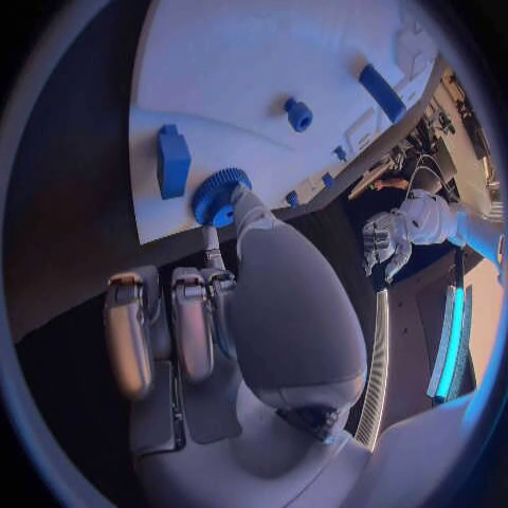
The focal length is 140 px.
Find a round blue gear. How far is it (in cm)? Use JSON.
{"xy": [212, 205], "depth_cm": 11.9}
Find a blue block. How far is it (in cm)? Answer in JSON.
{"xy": [174, 158], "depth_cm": 5.0}
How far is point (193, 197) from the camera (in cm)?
11.3
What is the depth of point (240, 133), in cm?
8.1
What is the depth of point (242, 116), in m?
0.069
